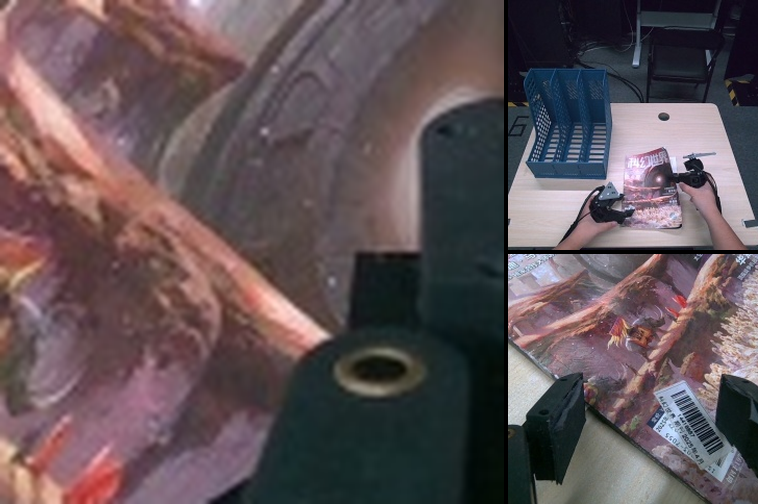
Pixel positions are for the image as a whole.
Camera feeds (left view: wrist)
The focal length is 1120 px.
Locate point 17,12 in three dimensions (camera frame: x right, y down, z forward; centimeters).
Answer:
(-4.4, -4.6, 22.2)

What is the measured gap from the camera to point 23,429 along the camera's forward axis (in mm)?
187

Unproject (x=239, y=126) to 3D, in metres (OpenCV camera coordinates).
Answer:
(-0.002, -0.020, 0.181)

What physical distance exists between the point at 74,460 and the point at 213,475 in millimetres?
28

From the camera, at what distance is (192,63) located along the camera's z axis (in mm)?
191

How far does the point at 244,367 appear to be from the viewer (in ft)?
0.546

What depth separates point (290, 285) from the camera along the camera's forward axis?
166 millimetres

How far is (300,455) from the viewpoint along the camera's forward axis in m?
0.065

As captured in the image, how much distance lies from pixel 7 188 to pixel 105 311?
3.6 cm

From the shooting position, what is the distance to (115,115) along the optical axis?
0.198 m

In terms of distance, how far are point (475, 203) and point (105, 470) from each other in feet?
0.335

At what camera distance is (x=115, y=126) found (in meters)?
0.197

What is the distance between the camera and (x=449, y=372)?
0.071 m

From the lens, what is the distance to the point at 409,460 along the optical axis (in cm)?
6.4

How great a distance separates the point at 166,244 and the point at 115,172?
19 millimetres

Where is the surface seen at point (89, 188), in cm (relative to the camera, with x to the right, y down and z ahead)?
(-2.7, -1.1, 19.6)
